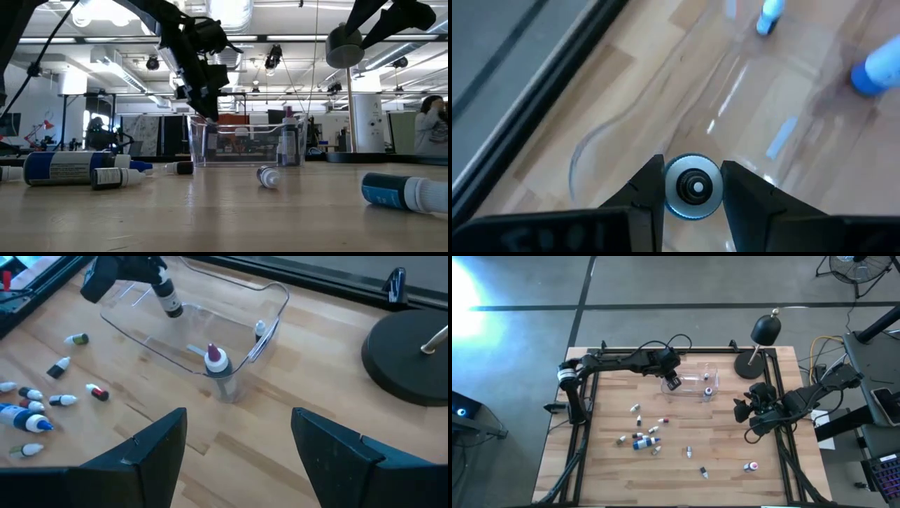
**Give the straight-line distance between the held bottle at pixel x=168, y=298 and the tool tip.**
The fingertips are 349 millimeters from the held bottle at pixel x=168, y=298.

